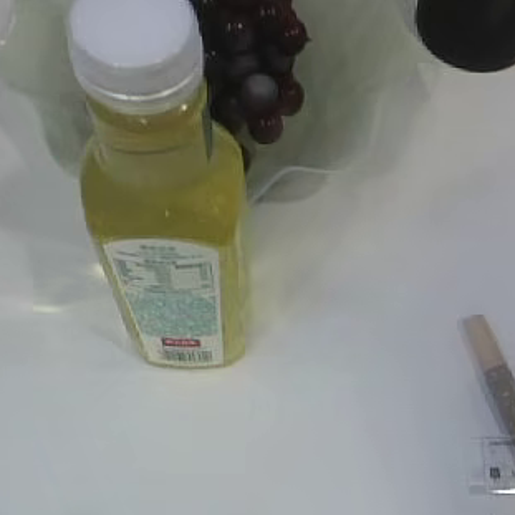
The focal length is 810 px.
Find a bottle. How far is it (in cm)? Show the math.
Pixel: (161, 166)
Edge pixels: (82, 187), (242, 173)
Size in pixels = √((242 − 82)² + (187 − 173)²) = 161 px
Physical size ≈ 5.9 cm
Depth = focal length × physical size ÷ size in pixels = 810 × 5.9 ÷ 161 = 29.7 cm
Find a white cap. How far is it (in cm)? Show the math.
Pixel: (136, 47)
Edge pixels: (70, 54), (202, 54)
Size in pixels = 202 − 70 = 132 px
Physical size ≈ 3.9 cm
Depth = focal length × physical size ÷ size in pixels = 810 × 3.9 ÷ 132 = 23.9 cm
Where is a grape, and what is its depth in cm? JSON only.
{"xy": [257, 88], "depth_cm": 41.6}
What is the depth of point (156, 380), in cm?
41.8
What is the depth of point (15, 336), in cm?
42.1
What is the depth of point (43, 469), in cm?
39.5
